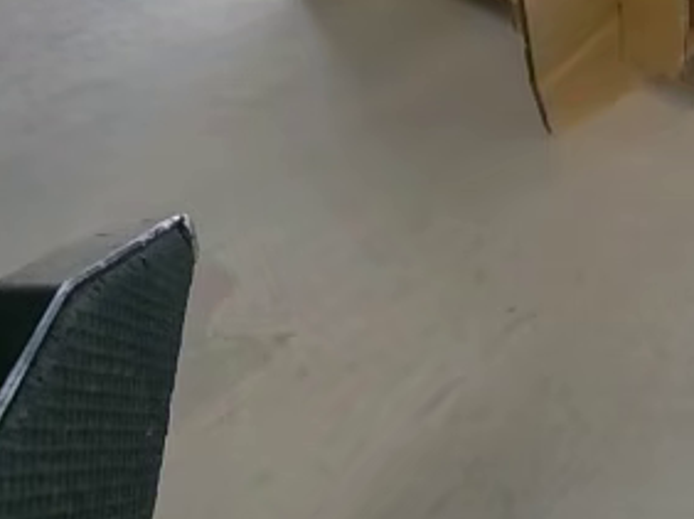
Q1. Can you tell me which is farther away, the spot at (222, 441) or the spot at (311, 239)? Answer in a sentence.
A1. The spot at (311, 239) is further.

